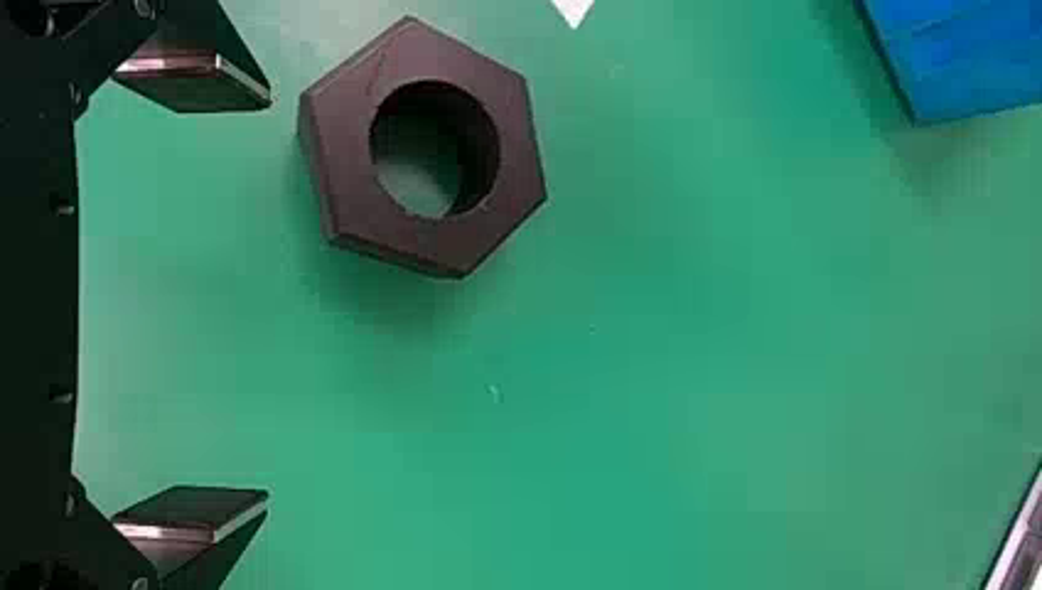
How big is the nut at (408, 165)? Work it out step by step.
Physical span ≈ 9.9 cm
Opposite edges: (325, 229), (525, 78)
Apparent span = √((525 − 325)² + (229 − 78)²) = 251 px
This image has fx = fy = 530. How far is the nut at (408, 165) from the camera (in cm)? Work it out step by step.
Distance from the camera = focal length × physical span / apparent span = 530 × 9.9 / 251 = 20.9 cm
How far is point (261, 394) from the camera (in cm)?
22.7
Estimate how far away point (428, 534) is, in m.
0.26
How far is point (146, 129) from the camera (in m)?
0.21
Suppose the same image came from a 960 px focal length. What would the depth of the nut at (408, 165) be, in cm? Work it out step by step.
Distance from the camera = focal length × physical span / apparent span = 960 × 9.9 / 251 = 37.9 cm
